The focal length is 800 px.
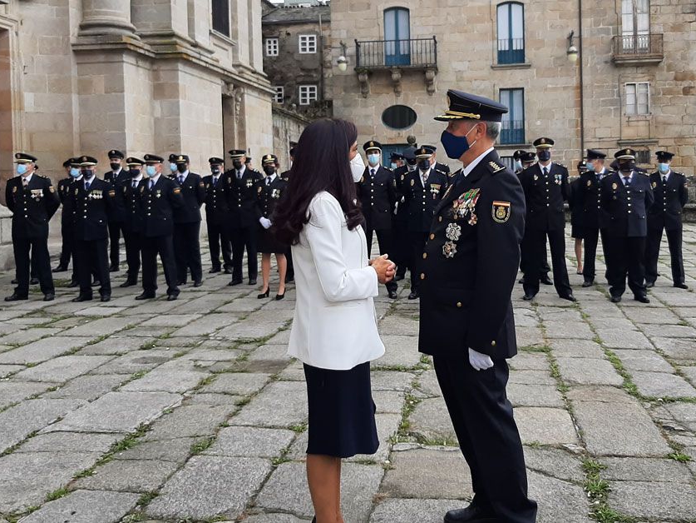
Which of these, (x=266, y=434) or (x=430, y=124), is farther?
(x=430, y=124)

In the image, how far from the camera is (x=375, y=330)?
3194 millimetres

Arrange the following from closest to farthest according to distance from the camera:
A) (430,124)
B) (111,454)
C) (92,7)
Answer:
(111,454), (92,7), (430,124)

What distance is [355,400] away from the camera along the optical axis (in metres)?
3.12

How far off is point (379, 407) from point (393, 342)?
78.8 inches

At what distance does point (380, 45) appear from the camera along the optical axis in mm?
30274

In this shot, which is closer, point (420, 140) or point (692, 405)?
point (692, 405)

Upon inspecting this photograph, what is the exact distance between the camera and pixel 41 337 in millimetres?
7517

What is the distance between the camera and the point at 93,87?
15.0m

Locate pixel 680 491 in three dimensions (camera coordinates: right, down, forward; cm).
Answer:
(153, 106, 363)

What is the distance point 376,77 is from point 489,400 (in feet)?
92.6

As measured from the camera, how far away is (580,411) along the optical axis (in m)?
4.88

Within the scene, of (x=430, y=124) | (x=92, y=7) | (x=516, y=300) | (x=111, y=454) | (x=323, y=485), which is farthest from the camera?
(x=430, y=124)

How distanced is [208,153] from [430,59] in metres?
14.6

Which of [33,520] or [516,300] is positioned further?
[516,300]

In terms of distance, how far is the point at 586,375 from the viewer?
5.78 m

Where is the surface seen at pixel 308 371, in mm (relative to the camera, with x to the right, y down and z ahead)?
(-153, 435, 3182)

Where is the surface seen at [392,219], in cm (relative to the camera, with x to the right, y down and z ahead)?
(60, -56, 1067)

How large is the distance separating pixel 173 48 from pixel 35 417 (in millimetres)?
12118

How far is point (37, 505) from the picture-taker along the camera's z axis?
369 cm

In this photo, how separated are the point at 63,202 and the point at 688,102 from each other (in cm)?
2435

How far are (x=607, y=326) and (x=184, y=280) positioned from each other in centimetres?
608

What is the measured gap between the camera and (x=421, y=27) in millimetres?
29960
